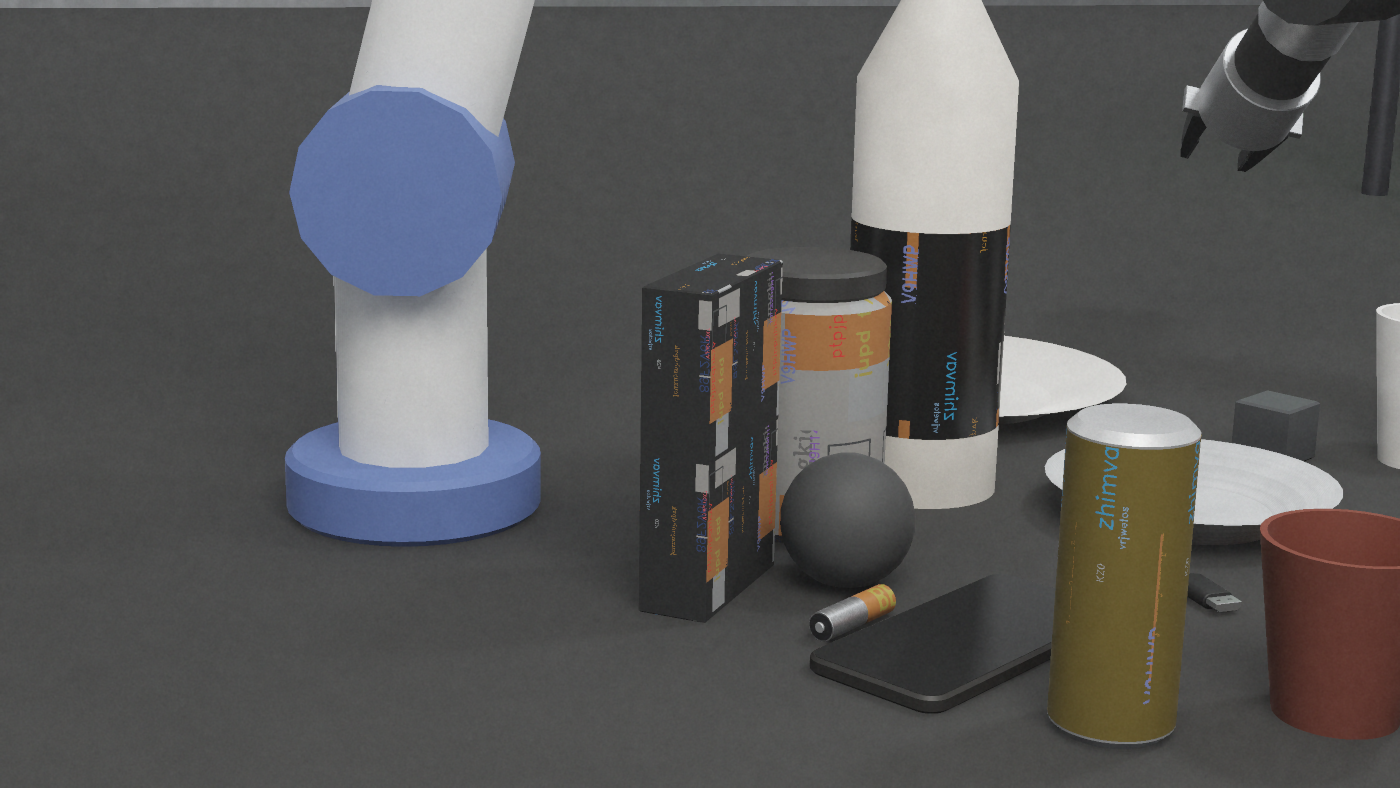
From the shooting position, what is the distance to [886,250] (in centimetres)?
108.6

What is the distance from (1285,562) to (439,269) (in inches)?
17.17

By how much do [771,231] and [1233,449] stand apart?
2.644 feet

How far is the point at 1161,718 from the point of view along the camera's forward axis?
81.8 cm

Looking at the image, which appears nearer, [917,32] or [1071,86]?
[917,32]

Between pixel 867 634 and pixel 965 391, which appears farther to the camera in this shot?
pixel 965 391

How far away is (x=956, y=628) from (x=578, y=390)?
1.570 feet

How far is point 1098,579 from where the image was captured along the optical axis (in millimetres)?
802

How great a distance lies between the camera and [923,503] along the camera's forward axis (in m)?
1.11

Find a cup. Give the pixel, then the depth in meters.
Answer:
(1333,621), 0.815 meters

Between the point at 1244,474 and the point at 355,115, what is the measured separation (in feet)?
1.77

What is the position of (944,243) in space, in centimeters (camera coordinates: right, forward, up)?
(13.1, 107.6, 8.1)

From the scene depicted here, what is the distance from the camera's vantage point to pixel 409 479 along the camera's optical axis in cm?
103.6

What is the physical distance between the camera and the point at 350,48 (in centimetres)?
351.3

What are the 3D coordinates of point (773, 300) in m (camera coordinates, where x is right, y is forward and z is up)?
(0.036, 0.975, 0.045)

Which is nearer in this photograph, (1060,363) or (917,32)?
(917,32)

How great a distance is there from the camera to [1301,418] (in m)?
1.20

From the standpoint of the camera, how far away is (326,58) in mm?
3346

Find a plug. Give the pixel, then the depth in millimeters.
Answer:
(1211, 594), 972 millimeters
